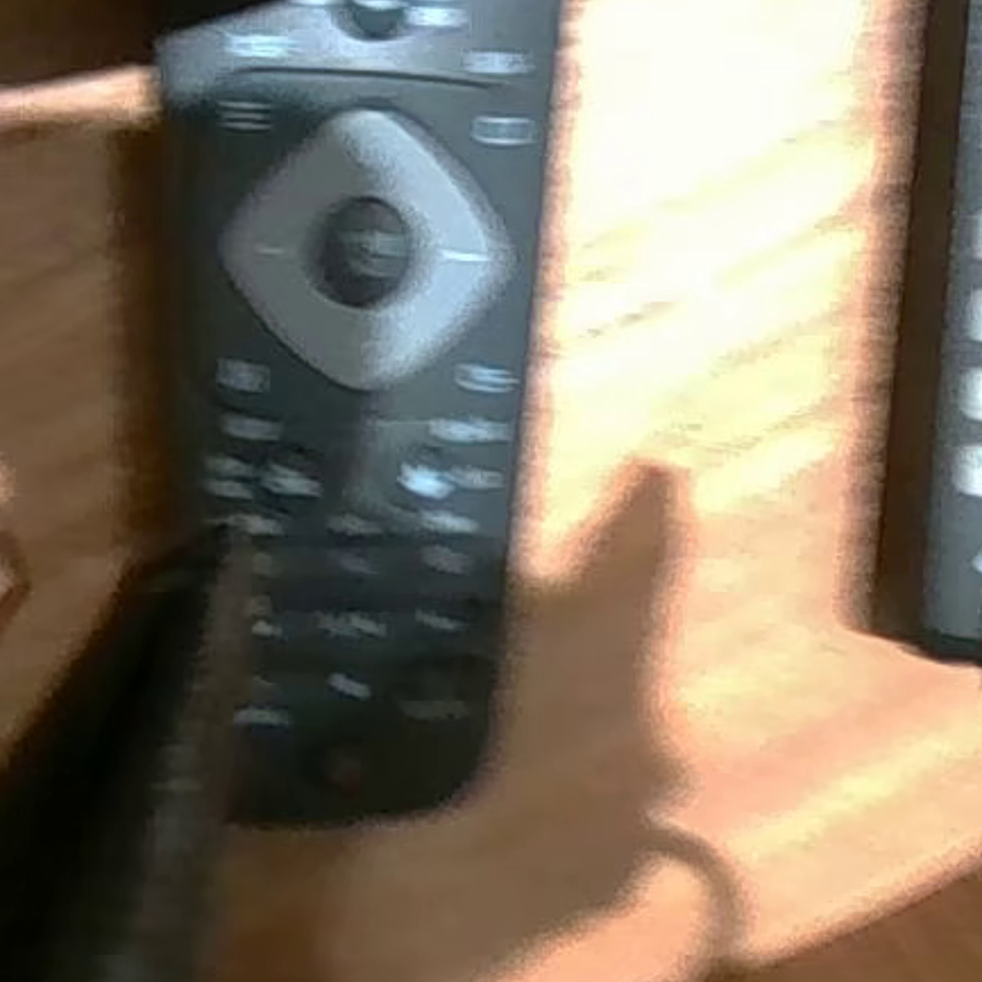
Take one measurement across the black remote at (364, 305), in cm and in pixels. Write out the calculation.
Physical size ≈ 4.4 cm
Endpoints: (173, 293), (532, 317)
Apparent size = √((532 − 173)² + (317 − 293)²) = 360 px
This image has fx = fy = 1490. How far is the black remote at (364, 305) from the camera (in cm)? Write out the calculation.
Depth = focal length × physical size / apparent size = 1490 × 4.4 / 360 = 18.2 cm
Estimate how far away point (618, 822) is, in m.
0.24
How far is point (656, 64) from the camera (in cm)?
19.7
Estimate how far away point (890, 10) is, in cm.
20.0
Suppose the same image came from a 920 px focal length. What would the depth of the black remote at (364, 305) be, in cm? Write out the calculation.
Depth = focal length × physical size / apparent size = 920 × 4.4 / 360 = 11.2 cm
